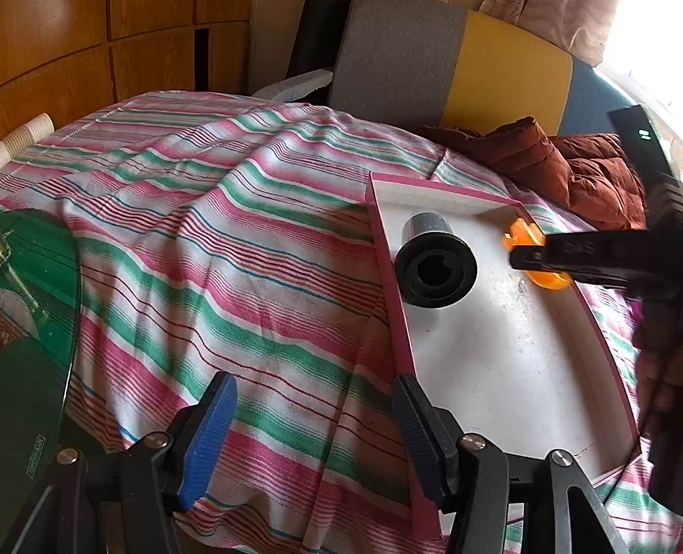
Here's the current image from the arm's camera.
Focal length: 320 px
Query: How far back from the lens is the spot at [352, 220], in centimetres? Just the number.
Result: 29.9
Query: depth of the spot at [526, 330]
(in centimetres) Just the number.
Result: 23.2
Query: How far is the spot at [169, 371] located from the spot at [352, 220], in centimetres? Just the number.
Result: 20.7
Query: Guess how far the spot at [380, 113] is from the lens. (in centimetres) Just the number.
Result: 95.7
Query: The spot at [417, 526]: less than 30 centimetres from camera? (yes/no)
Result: Yes.
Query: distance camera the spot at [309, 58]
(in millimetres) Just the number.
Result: 957
